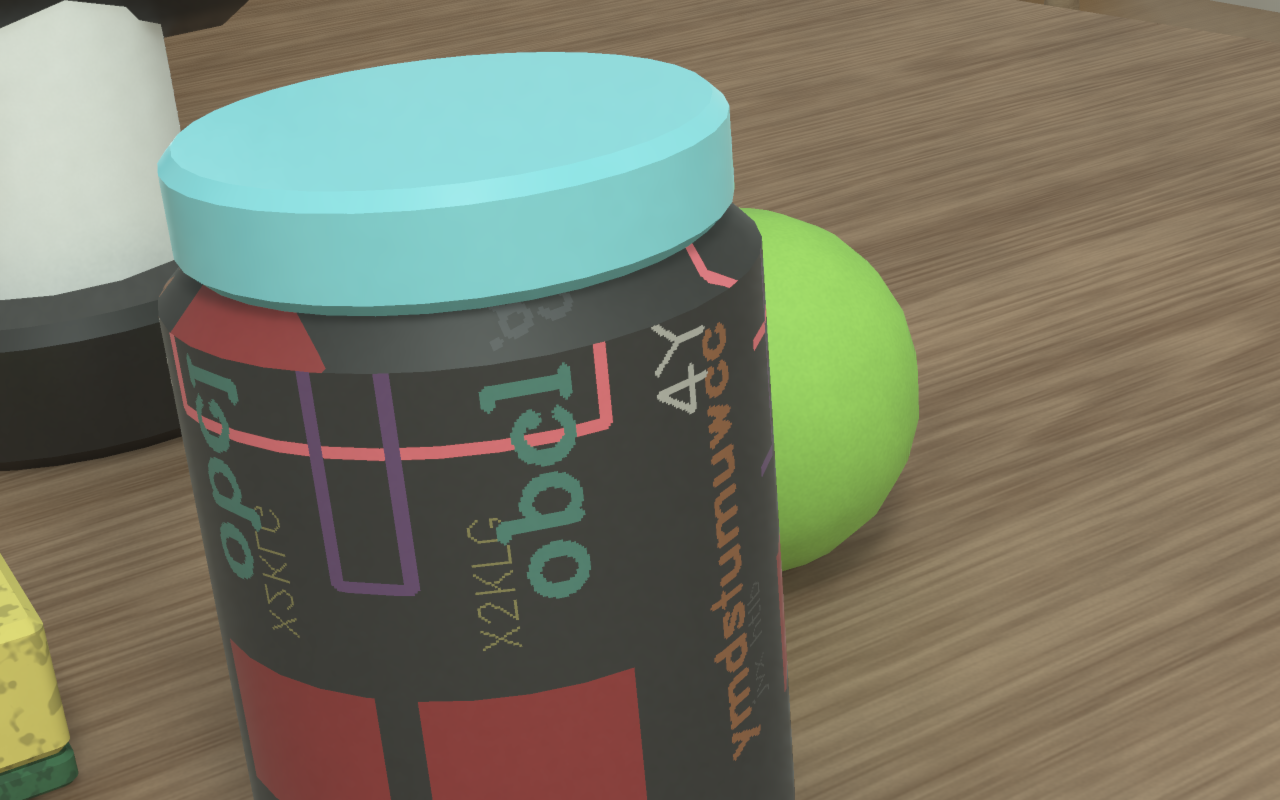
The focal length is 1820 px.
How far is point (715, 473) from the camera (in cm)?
22.8
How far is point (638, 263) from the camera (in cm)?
21.4
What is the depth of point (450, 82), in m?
0.251
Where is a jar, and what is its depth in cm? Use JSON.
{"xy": [483, 432], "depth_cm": 20.9}
